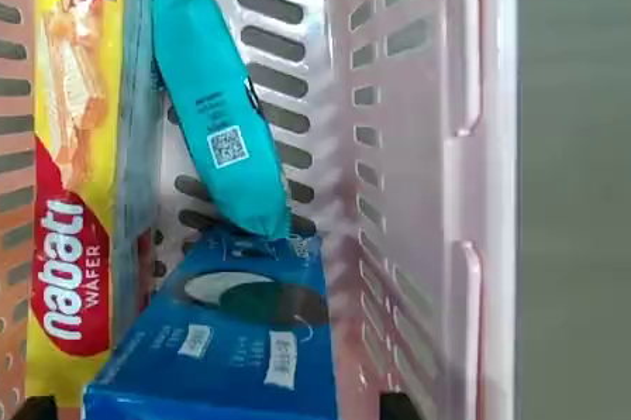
> Pushing it toward the image centre, which direction does the blue packet at pixel (216, 386) go: right or left?
A. right
B. left
A.
> If someone blew on the blue packet at pixel (216, 386) from the side facing away from the middle of the photo, which way would it drift in the image, left or right?
A. right
B. left
A.
> If someone said the blue packet at pixel (216, 386) is farther from the camera than the long yellow packet at pixel (78, 121), would they be right or wrong?
A. right
B. wrong
B.
> With scissors working up from the picture's bottom, which of the blue packet at pixel (216, 386) or the long yellow packet at pixel (78, 121) do they reach first?
A. the blue packet
B. the long yellow packet
A.
> If we keep only the pixel columns to the left of the small teal packet at pixel (216, 133)'s center, is the long yellow packet at pixel (78, 121)'s center kept?
A. no
B. yes
B.
> Would the left-right distance between the small teal packet at pixel (216, 133) and the long yellow packet at pixel (78, 121) start shrinking if the small teal packet at pixel (216, 133) rolled toward the right of the picture?
A. yes
B. no
B.
